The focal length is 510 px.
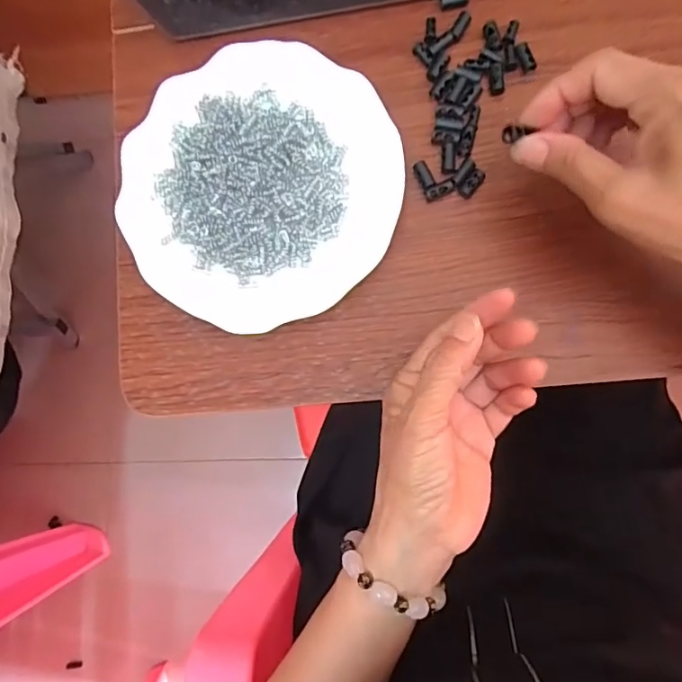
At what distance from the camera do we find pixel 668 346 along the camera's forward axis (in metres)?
0.324

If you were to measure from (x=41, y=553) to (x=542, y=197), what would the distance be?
2.752 feet

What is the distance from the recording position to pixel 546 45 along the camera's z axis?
0.337 m

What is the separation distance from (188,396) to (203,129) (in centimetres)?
18.3

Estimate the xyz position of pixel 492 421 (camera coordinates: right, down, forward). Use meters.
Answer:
(0.090, 0.048, 0.303)

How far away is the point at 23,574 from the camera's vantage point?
28.35 inches

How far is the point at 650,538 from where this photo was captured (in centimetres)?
37.2

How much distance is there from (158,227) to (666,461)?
42.0 cm

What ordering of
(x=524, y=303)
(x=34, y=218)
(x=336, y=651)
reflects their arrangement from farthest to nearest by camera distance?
(x=34, y=218) → (x=524, y=303) → (x=336, y=651)

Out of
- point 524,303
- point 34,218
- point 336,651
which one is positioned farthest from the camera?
point 34,218

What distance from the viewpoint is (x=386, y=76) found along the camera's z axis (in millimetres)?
356

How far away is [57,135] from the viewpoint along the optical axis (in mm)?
1023

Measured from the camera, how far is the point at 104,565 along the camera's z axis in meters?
0.864

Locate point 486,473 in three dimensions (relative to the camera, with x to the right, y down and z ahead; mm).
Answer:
(84, 76, 294)

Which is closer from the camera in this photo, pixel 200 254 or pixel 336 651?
pixel 336 651

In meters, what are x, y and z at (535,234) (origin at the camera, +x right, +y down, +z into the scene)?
(0.125, -0.068, 0.328)

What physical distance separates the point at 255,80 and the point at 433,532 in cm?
30.7

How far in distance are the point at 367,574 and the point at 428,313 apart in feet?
0.546

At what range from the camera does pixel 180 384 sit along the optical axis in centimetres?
35.0

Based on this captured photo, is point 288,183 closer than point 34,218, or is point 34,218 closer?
point 288,183

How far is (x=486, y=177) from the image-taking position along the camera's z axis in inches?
13.22

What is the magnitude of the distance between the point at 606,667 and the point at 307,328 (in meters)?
0.247

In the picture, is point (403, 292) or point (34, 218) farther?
point (34, 218)
